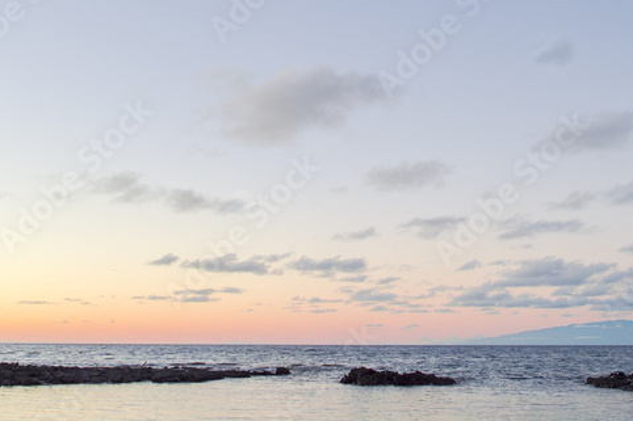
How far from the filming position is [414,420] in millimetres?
26180

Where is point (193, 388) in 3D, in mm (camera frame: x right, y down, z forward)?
(-7061, 10449, 41917)

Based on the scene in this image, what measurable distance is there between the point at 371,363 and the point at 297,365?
852cm

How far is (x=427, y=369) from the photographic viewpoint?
66.3 metres

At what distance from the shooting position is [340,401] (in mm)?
33957

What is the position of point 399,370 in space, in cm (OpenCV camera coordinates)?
(775, 1474, 6470)

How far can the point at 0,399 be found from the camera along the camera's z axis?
33.6 m

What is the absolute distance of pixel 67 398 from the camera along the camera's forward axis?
35.1 m

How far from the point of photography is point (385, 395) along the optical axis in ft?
125

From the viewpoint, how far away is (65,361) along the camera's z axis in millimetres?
81555

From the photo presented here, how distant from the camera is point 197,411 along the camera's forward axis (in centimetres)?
2913

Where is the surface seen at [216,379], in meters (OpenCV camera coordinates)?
(-6.88, 11.83, 49.92)

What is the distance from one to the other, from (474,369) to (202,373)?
25154mm

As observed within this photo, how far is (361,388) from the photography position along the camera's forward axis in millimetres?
43512
